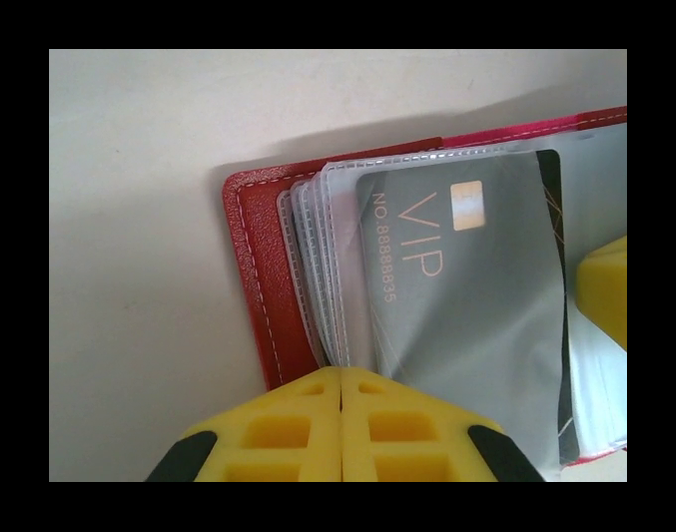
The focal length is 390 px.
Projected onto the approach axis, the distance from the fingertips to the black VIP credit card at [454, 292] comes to 0.4 inches.
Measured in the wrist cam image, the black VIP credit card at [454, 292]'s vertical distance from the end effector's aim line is 0.8 inches up.
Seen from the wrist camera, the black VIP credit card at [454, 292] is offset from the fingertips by 1.1 inches to the right.
